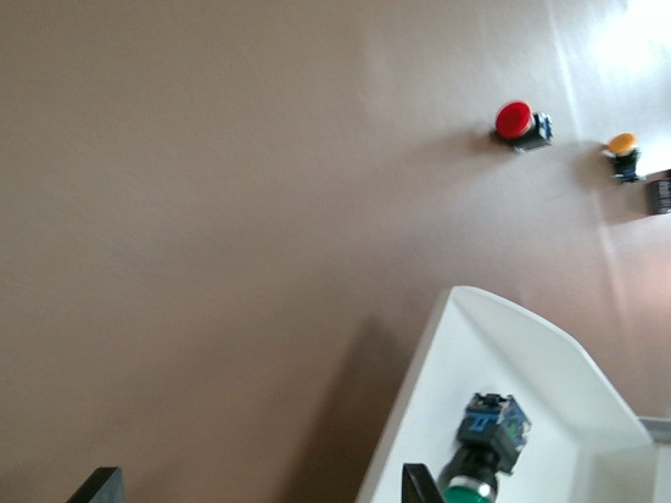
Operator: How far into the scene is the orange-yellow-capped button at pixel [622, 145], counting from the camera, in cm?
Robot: 72.7
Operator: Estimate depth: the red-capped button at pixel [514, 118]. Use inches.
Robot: 20.0
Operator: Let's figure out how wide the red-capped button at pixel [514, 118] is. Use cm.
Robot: 3.7
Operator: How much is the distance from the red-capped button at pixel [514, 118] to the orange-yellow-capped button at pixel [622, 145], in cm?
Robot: 35.1
